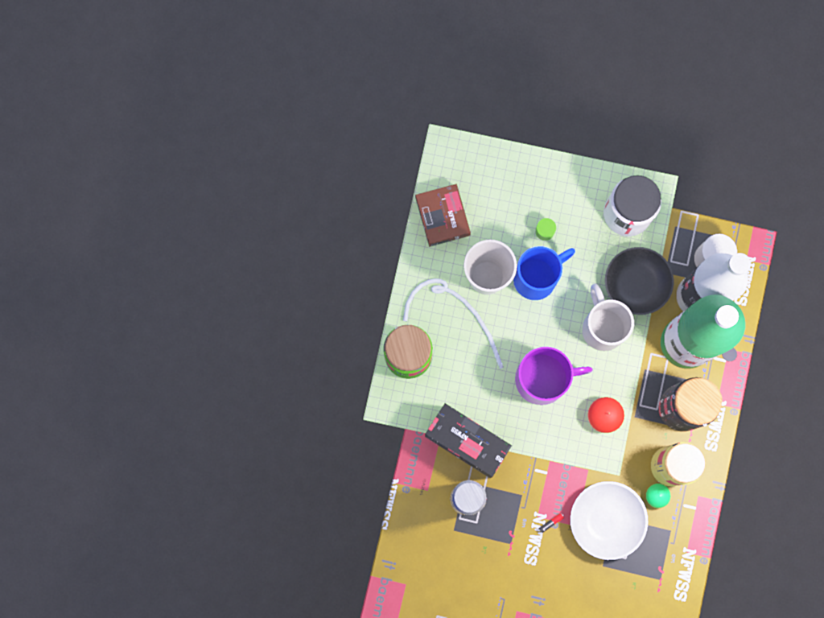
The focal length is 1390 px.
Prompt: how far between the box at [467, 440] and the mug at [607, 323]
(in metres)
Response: 0.32

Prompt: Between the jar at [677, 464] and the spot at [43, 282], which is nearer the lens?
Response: jar at [677, 464]

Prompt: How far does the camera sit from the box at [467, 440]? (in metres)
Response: 2.22

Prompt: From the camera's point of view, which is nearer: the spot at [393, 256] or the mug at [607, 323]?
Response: mug at [607, 323]

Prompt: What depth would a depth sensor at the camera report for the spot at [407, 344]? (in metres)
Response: 2.20

